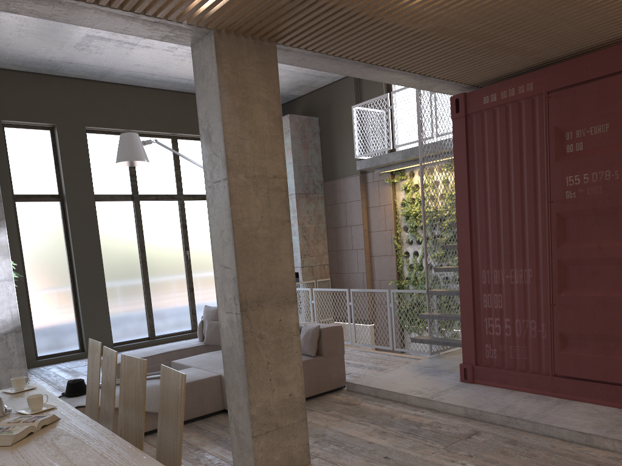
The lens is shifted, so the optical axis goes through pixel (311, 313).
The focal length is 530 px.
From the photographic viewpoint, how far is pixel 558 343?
16.7 feet

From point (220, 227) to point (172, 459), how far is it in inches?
72.6

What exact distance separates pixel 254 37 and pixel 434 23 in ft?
4.23

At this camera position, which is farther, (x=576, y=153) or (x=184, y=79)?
(x=184, y=79)

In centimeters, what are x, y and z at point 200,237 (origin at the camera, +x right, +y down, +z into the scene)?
(-241, -165, 1163)

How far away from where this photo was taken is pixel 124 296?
1064 centimetres

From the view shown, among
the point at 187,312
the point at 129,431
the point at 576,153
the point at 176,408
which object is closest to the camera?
the point at 176,408

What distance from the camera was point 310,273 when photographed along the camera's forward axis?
38.4 ft

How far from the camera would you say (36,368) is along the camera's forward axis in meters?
9.37

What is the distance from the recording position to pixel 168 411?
2.74m

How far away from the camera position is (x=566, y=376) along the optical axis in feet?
16.8

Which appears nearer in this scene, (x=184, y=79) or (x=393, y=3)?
(x=393, y=3)

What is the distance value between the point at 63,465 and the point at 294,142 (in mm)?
9940

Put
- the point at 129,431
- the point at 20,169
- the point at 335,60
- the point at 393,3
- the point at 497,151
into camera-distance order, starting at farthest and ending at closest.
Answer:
1. the point at 20,169
2. the point at 497,151
3. the point at 335,60
4. the point at 393,3
5. the point at 129,431

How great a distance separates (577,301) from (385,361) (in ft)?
10.9

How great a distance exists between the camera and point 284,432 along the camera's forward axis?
4.15 meters

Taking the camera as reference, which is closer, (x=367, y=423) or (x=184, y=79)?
(x=367, y=423)

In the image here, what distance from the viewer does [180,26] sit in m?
3.51

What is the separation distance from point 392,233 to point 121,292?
5.50 meters

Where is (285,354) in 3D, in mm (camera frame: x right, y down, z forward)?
(-195, 317, 4124)

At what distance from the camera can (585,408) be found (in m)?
4.81

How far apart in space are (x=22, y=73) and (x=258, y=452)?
8.60 meters

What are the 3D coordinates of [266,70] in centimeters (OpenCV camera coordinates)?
(-33, -178, 389)
